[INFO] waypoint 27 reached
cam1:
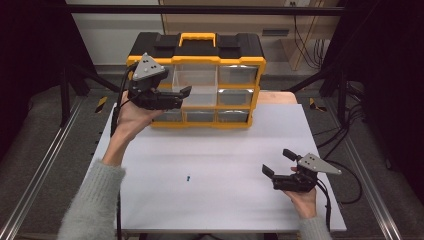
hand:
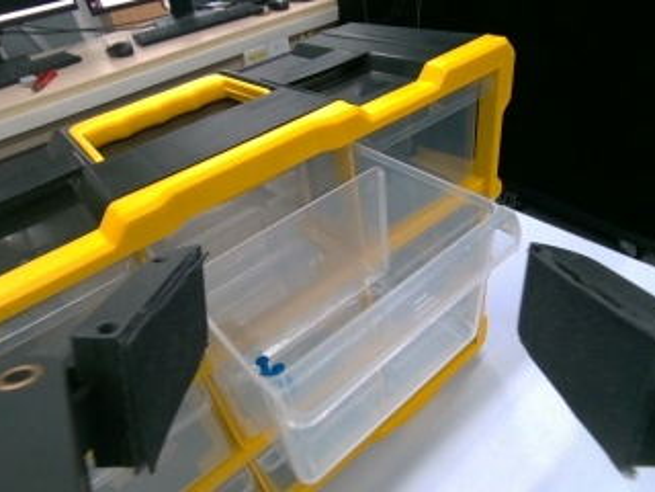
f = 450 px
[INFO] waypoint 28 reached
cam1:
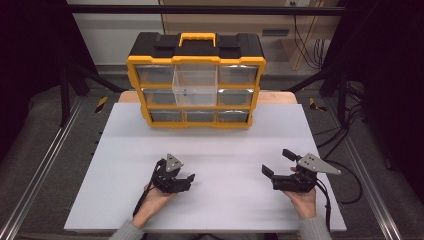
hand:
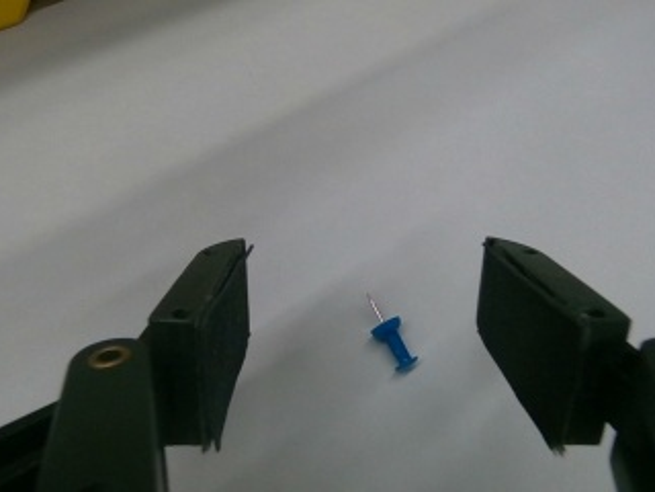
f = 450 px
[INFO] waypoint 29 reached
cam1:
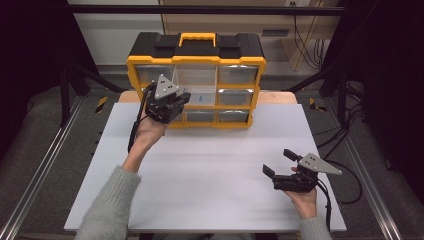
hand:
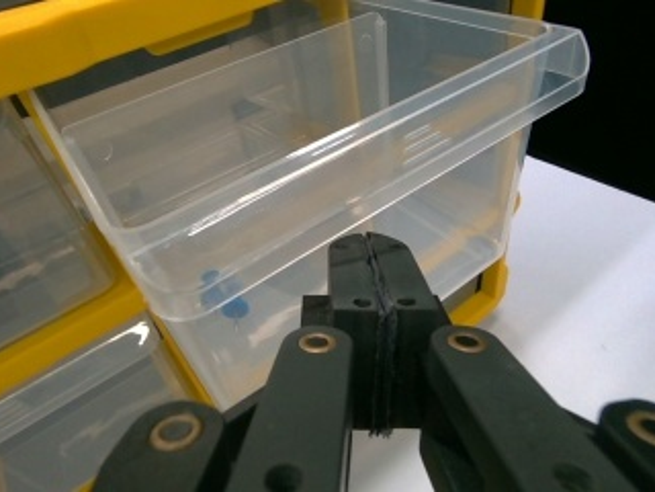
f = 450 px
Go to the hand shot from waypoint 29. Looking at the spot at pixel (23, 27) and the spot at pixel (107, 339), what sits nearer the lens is the spot at pixel (23, 27).
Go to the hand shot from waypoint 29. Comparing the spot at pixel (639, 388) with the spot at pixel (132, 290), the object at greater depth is the spot at pixel (639, 388).
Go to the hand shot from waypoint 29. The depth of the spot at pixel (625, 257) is 431mm.
